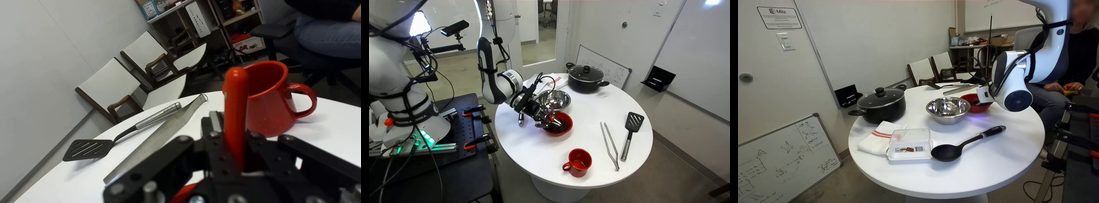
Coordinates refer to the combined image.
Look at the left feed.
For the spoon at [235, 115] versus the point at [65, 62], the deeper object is the point at [65, 62].
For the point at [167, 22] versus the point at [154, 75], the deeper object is the point at [167, 22].
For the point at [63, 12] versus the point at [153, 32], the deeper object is the point at [153, 32].
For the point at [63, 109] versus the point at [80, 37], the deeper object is the point at [80, 37].
